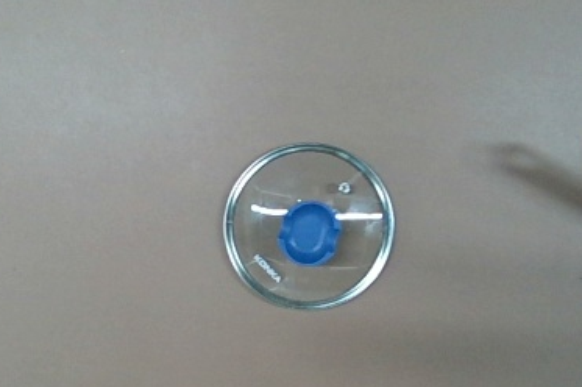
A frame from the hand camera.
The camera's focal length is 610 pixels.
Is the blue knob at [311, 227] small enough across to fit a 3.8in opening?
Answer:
Yes
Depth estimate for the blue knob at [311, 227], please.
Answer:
I'd estimate 22.5in.
